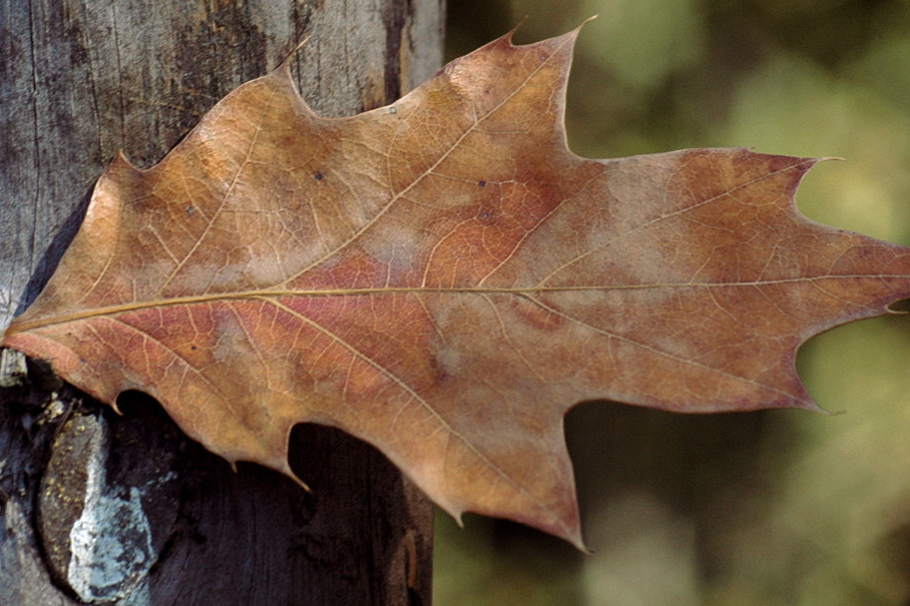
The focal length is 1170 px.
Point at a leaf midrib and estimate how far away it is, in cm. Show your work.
Location: (420, 289)
Edges: (14, 327), (909, 274)
Size in the image = √((909 − 14)² + (327 − 274)²) = 897 px
Physical size ≈ 14.0 cm
Depth = focal length × physical size / size in the image = 1170 × 14.0 / 897 = 18.3 cm
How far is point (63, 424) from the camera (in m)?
0.182
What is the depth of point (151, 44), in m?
0.192
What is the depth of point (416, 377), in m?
0.179
